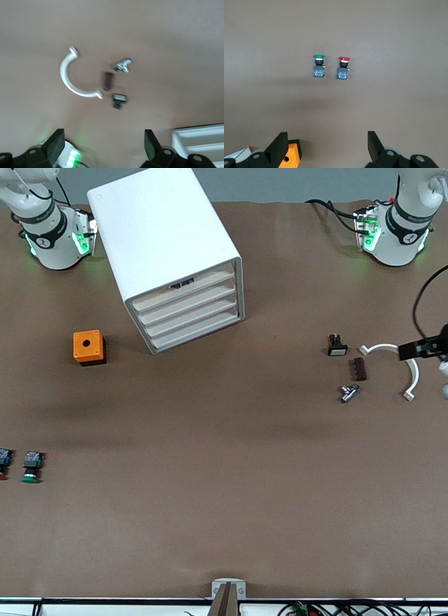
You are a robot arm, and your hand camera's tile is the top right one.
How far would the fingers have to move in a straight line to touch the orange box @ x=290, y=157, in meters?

0.414 m

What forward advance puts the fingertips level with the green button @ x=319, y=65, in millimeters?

331 mm

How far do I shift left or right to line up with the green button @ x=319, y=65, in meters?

left by 0.049 m

